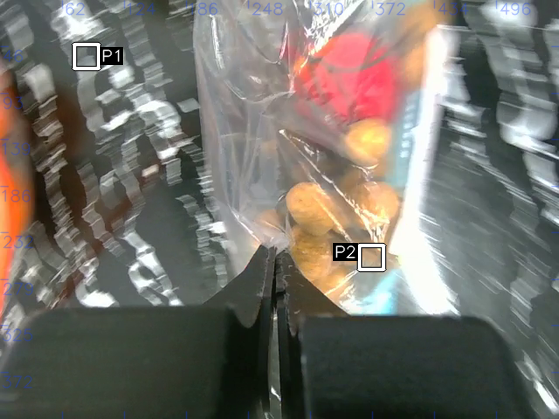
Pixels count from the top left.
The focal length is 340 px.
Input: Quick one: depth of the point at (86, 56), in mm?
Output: 267
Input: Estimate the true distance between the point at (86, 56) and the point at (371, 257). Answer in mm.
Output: 268
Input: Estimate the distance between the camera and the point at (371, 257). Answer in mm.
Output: 238
